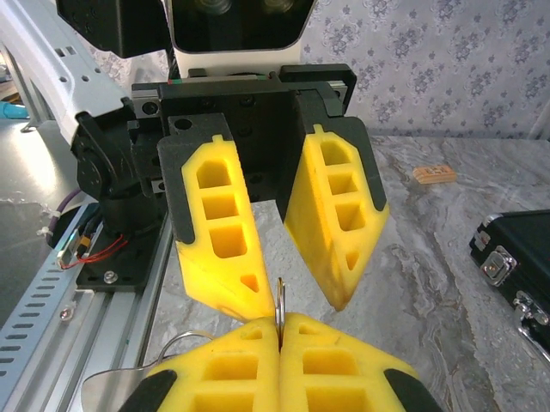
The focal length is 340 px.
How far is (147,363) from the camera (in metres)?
0.291

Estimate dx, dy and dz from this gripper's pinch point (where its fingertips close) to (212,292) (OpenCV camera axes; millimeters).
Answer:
(-21, -9, 10)

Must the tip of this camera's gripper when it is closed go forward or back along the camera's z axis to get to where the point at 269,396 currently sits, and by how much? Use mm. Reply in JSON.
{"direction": "back", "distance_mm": 37}

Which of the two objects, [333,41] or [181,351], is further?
[333,41]

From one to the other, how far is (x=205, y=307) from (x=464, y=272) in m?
0.297

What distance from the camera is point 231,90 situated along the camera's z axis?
12.9 cm

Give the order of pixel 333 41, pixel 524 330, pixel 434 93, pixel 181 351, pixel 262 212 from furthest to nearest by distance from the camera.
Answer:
pixel 434 93
pixel 333 41
pixel 262 212
pixel 524 330
pixel 181 351

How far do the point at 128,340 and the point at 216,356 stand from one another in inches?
11.33

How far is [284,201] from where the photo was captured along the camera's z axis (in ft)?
0.540

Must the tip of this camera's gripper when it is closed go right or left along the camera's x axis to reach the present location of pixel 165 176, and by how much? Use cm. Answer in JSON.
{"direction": "left", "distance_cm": 3.7}

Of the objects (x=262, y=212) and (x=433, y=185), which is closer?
(x=262, y=212)

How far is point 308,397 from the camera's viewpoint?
0.058 metres

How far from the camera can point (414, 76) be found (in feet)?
2.086

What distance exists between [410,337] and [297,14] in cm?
31.0

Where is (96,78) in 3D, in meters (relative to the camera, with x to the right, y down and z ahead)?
(-0.177, -0.126, 0.328)

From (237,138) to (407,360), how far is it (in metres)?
0.272

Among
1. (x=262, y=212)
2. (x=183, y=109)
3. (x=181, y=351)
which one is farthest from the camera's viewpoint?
(x=262, y=212)

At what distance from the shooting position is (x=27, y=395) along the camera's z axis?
10.49 inches

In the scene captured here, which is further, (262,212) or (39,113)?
(39,113)

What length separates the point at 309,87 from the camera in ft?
0.459

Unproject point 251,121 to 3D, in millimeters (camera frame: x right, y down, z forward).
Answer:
(-10, -35, 139)

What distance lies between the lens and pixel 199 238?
0.103 meters

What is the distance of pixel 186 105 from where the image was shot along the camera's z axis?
126mm

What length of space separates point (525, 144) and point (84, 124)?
76.3 cm

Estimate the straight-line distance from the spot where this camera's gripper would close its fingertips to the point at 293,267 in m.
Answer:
0.294

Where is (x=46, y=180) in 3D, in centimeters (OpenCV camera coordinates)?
(-33.6, -3.8, 48.7)

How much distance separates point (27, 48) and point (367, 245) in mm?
362
